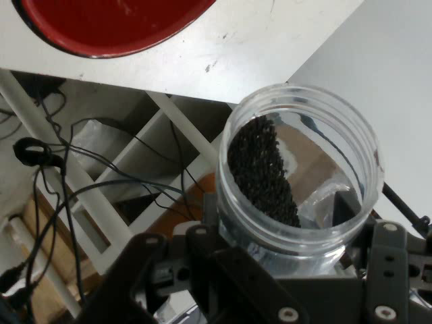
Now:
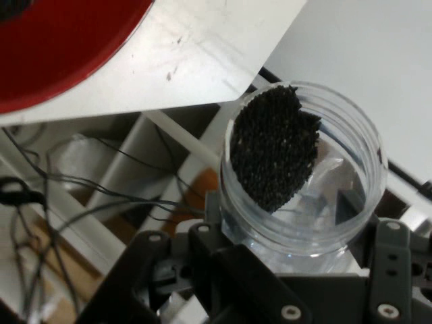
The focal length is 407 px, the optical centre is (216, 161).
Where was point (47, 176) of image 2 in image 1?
[68, 145]
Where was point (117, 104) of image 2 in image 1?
[158, 84]
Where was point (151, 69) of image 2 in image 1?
[195, 58]
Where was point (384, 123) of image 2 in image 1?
[393, 155]
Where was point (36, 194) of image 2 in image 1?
[57, 158]
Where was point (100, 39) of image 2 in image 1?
[174, 15]
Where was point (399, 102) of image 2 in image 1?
[411, 138]
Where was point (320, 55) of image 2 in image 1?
[342, 81]
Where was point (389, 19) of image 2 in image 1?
[415, 57]
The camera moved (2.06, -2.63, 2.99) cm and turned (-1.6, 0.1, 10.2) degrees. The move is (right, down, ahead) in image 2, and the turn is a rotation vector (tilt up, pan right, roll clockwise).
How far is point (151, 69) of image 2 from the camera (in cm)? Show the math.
Match in image 1: (195, 58)
Lens distortion: small
With the camera's turn undone = (195, 58) rotated by (1.6, -0.1, -10.2) degrees = (175, 51)
Disparity in x = 175 - 151 = 24 px
Pixels from centre = 175 - 216 = -41 px
Depth = (focal length · move right - pixels from centre · move ahead) / disparity = (407 · 2.06 - (-41) · 2.99) / 24 = (838.42 - (-122.59)) / 24 = 961.01 / 24 = 40.0 cm
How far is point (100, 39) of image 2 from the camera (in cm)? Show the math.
Match in image 1: (174, 15)
Lens distortion: small
With the camera's turn undone = (174, 15) rotated by (1.6, -0.1, -10.2) degrees = (146, 12)
Disparity in x = 146 - 100 = 46 px
Pixels from centre = 146 - 216 = -70 px
Depth = (focal length · move right - pixels from centre · move ahead) / disparity = (407 · 2.06 - (-70) · 2.99) / 46 = (838.42 - (-209.3)) / 46 = 1047.72 / 46 = 22.8 cm
